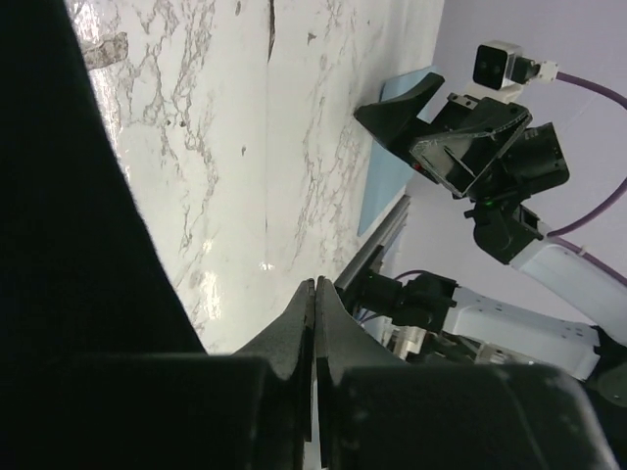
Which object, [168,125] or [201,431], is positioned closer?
[201,431]

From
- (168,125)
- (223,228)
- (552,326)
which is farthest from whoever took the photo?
(552,326)

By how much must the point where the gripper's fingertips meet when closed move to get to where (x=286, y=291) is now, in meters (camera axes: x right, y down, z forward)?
(-0.030, 0.035, 0.230)

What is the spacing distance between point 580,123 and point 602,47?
11.9cm

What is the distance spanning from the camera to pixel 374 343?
0.090 m

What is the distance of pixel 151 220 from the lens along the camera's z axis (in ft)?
0.630

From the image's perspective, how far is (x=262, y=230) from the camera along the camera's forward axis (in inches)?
11.74

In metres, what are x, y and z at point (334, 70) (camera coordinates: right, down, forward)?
(0.013, -0.143, 0.328)

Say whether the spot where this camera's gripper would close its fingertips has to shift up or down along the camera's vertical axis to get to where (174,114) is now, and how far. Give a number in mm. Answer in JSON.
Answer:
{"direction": "up", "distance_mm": 78}

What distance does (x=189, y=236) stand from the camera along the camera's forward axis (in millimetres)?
223

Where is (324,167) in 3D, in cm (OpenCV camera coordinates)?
(0.6, -6.7, 37.5)

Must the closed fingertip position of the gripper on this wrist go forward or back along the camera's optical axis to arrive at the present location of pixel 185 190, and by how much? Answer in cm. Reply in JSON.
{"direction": "forward", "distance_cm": 5.9}

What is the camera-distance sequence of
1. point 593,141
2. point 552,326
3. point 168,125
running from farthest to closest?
1. point 593,141
2. point 552,326
3. point 168,125

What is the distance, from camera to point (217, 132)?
0.218 meters

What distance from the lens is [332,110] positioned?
1.143 feet

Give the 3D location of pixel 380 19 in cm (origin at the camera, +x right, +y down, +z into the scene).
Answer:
(6.3, -22.3, 38.9)

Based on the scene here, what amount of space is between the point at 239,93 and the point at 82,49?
96 mm

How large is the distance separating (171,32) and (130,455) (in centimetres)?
18.3

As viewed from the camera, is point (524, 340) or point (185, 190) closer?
point (185, 190)

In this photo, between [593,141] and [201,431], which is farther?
[593,141]

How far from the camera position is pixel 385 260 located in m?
0.803

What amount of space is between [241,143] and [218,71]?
0.048 meters

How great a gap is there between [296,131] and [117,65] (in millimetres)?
163

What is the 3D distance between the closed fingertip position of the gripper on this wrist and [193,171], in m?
0.105

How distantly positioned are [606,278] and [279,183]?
1.395 ft

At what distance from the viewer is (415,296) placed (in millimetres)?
582

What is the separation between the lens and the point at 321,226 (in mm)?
415
